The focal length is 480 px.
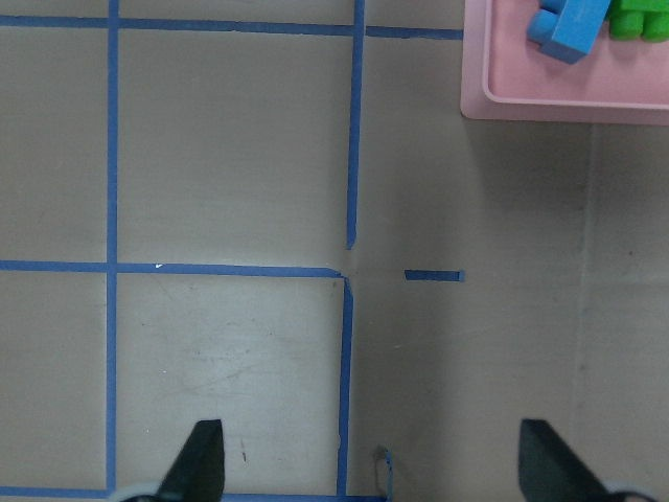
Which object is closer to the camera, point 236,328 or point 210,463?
point 210,463

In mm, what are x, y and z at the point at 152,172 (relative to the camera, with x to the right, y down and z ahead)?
(-185, -81, 485)

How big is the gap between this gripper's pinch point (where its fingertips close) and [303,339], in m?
0.342

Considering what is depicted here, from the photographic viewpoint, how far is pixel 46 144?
48.2 cm

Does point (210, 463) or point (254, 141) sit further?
point (254, 141)

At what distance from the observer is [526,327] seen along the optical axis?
0.499 metres

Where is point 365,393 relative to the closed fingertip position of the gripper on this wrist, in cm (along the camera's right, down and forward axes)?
(1.7, 8.8, 34.2)

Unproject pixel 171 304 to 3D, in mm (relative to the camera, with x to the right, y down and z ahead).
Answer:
(-168, 53, 494)

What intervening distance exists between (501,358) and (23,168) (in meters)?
0.520

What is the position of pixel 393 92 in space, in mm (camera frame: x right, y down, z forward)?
(56, -159, 482)

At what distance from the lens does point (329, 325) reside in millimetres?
497

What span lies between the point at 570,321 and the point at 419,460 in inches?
8.36

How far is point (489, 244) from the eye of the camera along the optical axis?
49.3cm

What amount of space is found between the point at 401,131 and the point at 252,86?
6.09 inches

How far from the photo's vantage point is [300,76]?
18.89 inches

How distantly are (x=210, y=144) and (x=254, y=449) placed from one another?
1.035ft

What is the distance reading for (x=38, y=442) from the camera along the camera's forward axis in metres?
0.502

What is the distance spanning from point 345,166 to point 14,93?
336 millimetres

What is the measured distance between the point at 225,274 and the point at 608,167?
40.3 centimetres

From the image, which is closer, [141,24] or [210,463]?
[210,463]

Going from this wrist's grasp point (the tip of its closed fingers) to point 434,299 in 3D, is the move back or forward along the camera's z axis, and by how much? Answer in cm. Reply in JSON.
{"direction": "forward", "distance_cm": 33.6}

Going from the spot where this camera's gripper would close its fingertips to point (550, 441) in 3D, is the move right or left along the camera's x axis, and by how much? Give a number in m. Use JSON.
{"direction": "right", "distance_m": 0.044}

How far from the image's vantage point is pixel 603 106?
0.401 m

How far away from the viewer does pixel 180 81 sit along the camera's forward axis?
479 mm

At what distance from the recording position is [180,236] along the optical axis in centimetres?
49.0
